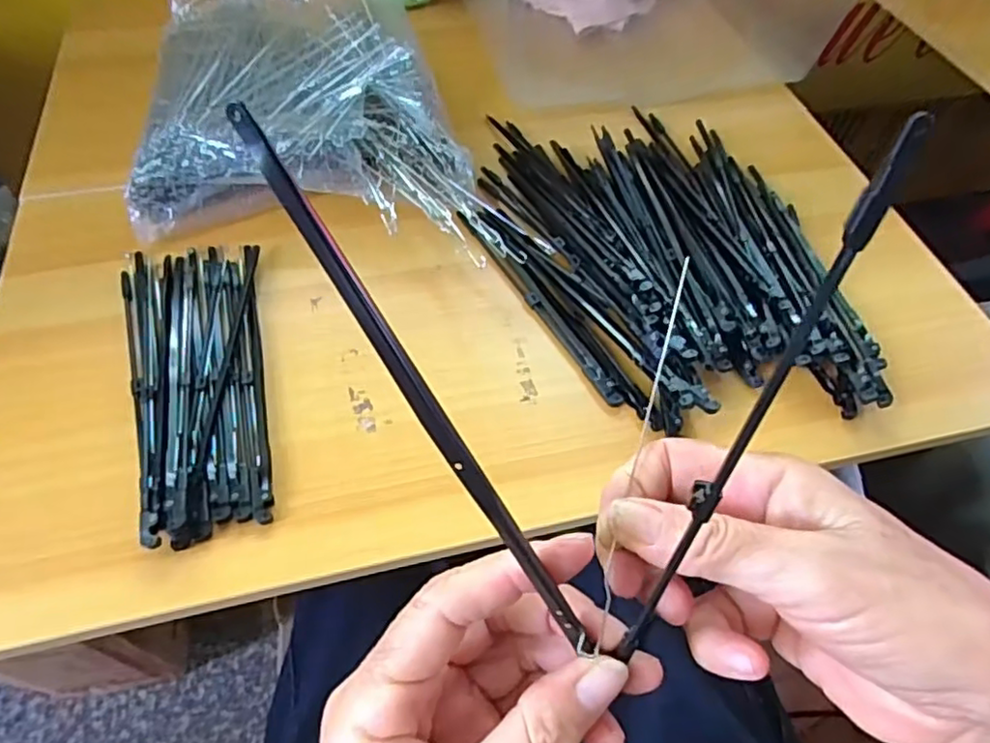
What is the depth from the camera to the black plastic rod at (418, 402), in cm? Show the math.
Opposite edges: (231, 104), (586, 653)
True size parallel to the image plane ≈ 15.9 cm
Size in pixels = sqrt((586 - 231)^2 + (653 - 104)^2) = 654 px
Focal length ≈ 640 px
Depth = focal length * true size / size in pixels = 640 * 15.9 / 654 = 15.6 cm
